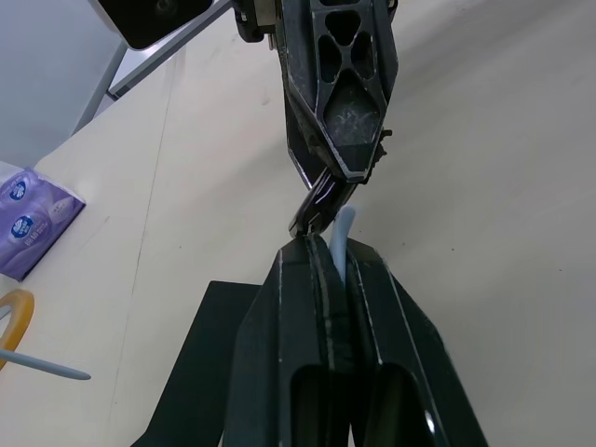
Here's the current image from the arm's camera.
Range to the spot at pixel x=492, y=190? I need it in inches.
Around 6.5 inches.
What is the depth value of the light blue-grey strap near x=344, y=238? I need it in inches.
Somewhere near 3.1 inches.
The spot at pixel x=209, y=314 — depth? I need it in inches.
Roughly 8.9 inches from the viewpoint.
Range to the spot at pixel x=475, y=26? I need it in inches.
It's 9.3 inches away.
How much is the distance from the light blue-grey strap near x=344, y=238 to the spot at pixel x=97, y=202? I need it in inches.
Looks like 17.6 inches.
What depth would a depth sensor at the camera report for the spot at pixel x=97, y=202? I need it in inches.
Around 17.5 inches.
What is the distance between the spot at pixel x=444, y=292 and the spot at pixel x=189, y=434, measured point to point? I need it in inches.
That's roughly 5.6 inches.
